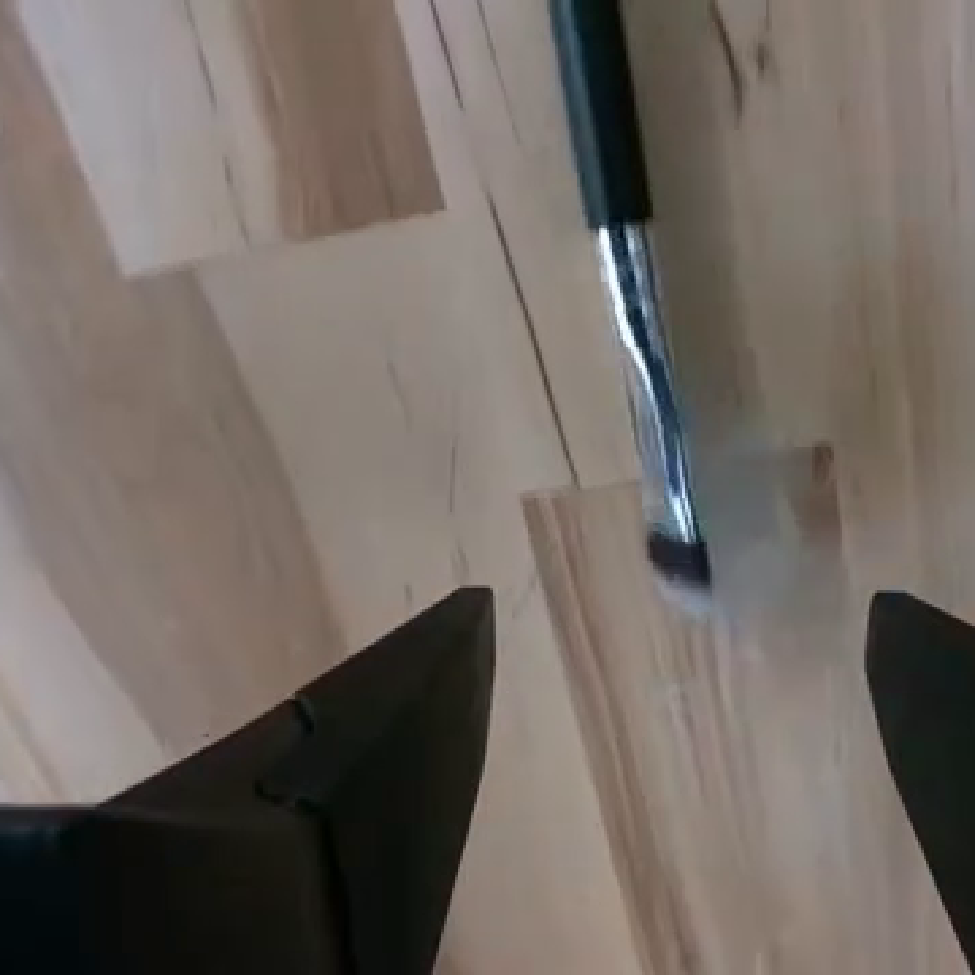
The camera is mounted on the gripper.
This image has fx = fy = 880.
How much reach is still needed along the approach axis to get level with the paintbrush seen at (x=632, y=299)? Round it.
2cm
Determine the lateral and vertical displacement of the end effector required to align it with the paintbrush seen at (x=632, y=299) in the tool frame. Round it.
Left by 1cm, up by 4cm
